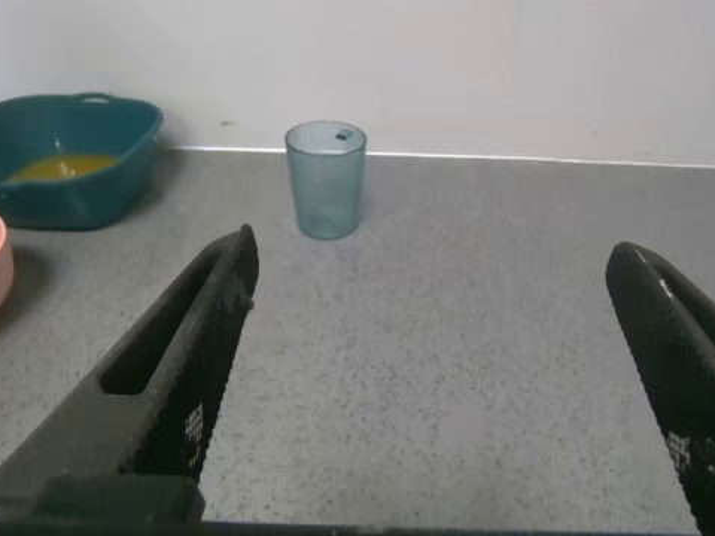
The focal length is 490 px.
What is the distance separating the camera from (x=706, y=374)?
0.079 meters

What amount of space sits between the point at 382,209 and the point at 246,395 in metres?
0.300

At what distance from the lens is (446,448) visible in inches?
13.90

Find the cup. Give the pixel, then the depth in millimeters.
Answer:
(326, 177), 493 millimeters

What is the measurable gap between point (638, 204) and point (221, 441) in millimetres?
586

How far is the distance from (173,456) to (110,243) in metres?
0.517

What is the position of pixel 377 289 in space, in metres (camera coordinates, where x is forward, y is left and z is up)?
(0.487, -0.021, -0.022)

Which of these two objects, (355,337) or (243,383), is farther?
(355,337)

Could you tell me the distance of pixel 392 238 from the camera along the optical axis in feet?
1.813

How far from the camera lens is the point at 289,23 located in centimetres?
60.8

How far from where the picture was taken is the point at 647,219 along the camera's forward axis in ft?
1.965

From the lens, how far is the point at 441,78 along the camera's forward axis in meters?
0.646

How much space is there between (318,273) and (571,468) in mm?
293

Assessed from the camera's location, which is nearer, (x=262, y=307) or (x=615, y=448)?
(x=615, y=448)

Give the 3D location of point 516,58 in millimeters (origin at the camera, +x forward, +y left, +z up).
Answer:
(629, -211, 278)

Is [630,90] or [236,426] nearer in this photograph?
[236,426]

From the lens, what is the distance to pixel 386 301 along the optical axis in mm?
474

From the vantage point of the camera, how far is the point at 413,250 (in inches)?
21.11
